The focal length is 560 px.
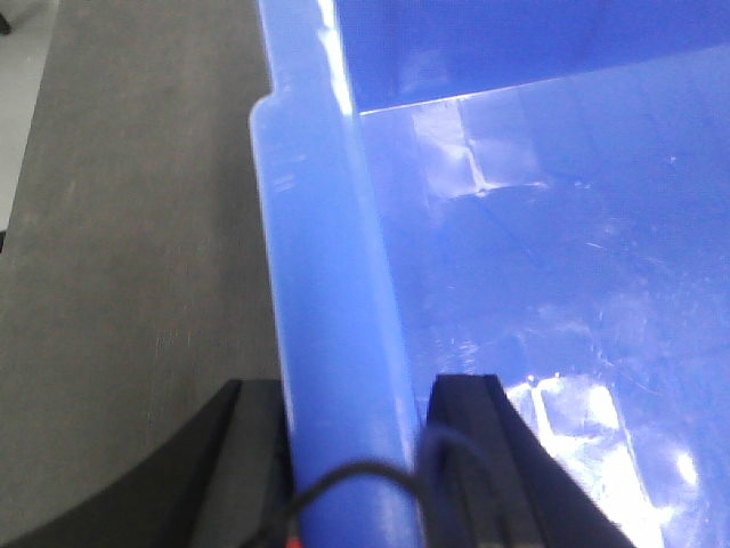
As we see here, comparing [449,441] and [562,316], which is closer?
[449,441]

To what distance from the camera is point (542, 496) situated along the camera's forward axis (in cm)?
7.1

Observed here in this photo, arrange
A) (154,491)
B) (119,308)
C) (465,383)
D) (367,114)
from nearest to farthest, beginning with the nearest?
(154,491)
(465,383)
(367,114)
(119,308)

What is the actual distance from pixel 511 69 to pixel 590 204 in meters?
0.09

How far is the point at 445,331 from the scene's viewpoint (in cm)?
26.3

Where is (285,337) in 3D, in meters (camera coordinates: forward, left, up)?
(0.093, 0.011, -0.015)

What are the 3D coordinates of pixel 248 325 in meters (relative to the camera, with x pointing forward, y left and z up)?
(0.434, 0.080, -0.059)

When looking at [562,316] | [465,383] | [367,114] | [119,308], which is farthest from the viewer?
[119,308]

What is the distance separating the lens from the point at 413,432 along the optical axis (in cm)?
8.8

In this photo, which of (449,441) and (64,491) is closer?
(449,441)

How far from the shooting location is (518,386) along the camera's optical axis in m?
0.27

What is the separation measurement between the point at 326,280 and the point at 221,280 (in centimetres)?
37.5

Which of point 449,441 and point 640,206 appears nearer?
point 449,441

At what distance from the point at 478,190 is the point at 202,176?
0.30m

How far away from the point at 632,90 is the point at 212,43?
42.4cm

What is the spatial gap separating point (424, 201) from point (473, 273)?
0.138ft

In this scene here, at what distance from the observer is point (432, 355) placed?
0.27m

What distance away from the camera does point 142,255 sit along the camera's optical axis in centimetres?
47.3

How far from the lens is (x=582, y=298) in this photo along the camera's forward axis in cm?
26.3

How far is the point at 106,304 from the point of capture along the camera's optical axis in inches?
17.58

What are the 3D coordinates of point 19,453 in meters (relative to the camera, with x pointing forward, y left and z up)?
(0.396, 0.231, -0.143)

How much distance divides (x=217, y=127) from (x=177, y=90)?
7.3 centimetres

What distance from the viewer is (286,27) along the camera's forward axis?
113mm
